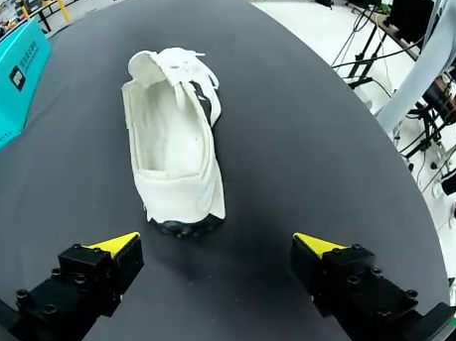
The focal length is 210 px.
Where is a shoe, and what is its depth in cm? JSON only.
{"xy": [171, 148], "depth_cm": 19.1}
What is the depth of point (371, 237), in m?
0.21
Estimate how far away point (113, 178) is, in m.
0.26
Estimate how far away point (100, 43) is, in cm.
44.8
